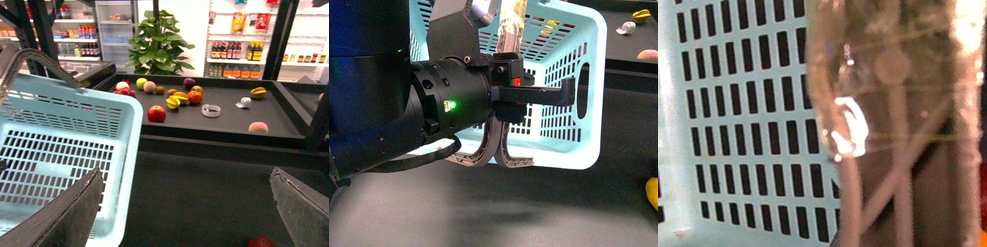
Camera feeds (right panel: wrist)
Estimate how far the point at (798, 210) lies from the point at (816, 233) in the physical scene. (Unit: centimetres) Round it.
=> around 2 cm
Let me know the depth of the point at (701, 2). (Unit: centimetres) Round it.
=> around 31 cm
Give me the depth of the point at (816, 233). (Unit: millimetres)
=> around 282 mm
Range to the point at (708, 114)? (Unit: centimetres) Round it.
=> around 34 cm
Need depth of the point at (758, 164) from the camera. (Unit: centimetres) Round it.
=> around 32 cm
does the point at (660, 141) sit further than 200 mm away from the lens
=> yes
